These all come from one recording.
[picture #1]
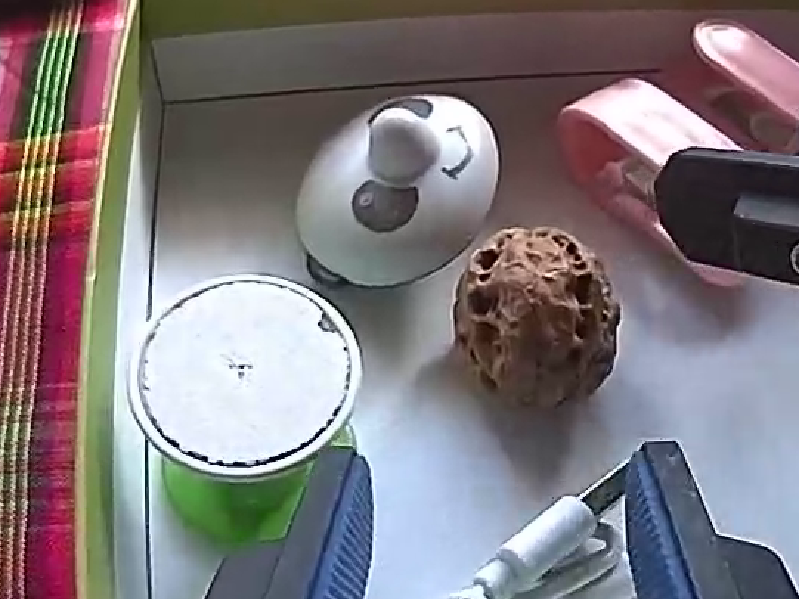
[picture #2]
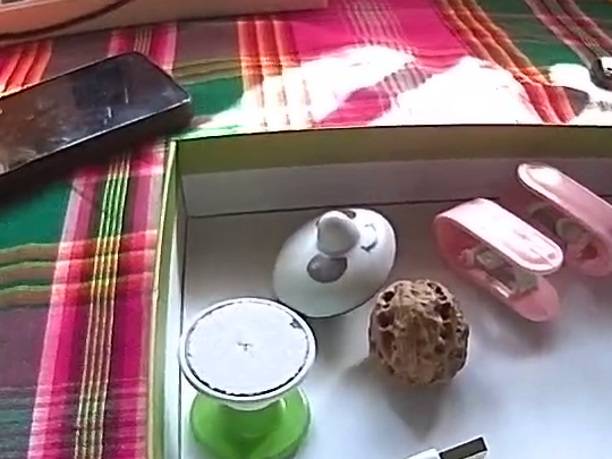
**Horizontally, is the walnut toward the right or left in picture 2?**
Right.

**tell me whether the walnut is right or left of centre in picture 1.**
Right.

